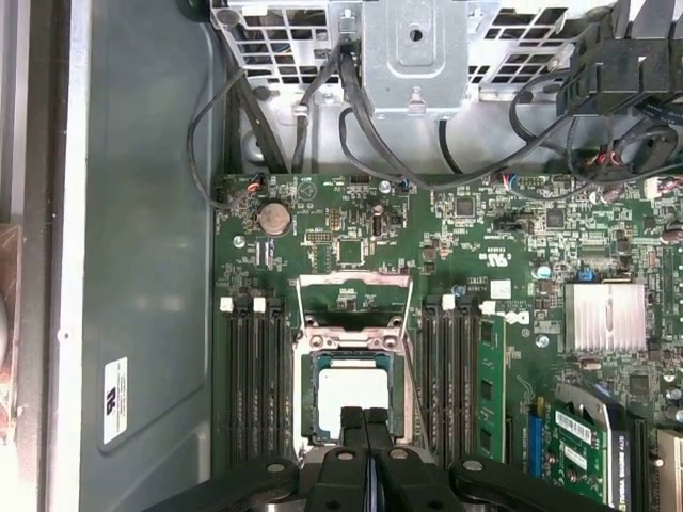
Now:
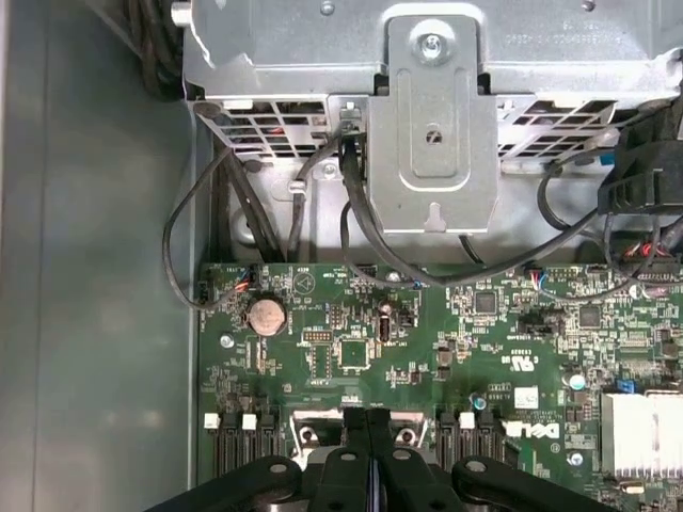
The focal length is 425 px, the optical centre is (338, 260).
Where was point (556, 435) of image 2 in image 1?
[526, 322]
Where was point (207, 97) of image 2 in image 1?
[229, 3]
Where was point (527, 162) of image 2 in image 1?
[502, 90]
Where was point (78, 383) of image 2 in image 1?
[128, 219]
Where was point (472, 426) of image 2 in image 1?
[452, 307]
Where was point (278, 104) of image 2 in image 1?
[287, 12]
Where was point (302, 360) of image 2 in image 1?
[305, 257]
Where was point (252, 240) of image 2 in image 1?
[261, 158]
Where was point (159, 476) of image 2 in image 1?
[183, 340]
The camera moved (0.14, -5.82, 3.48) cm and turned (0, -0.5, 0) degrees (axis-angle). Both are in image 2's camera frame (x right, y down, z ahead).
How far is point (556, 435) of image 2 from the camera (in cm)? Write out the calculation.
Match in image 1: (526, 322)
Lens distortion: small
Without the rotation = (526, 322) rotated by (0, 0.5, 0) degrees = (530, 322)
Parallax in y = 322 - 435 = -113 px
Pixels from centre = 322 - 260 = 62 px
Depth = (focal length × move down - pixels from centre × move ahead) / parallax = (425 × (-5.82) - 62 × 3.48) / (-113) = (-2473.5 - 215.76) / (-113) = -2689.26 / (-113) = 23.8 cm
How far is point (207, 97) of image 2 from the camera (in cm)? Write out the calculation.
Match in image 1: (229, 3)
Lens distortion: small
Without the rotation = (229, 3) rotated by (0, 0.5, 0) degrees = (233, 4)
Parallax in y = 4 - 97 = -93 px
Pixels from centre = 4 - 260 = -256 px
Depth = (focal length × move down - pixels from centre × move ahead) / parallax = (425 × (-5.82) - (-256) × 3.48) / (-93) = (-2473.5 - (-890.88)) / (-93) = -1582.62 / (-93) = 17.0 cm
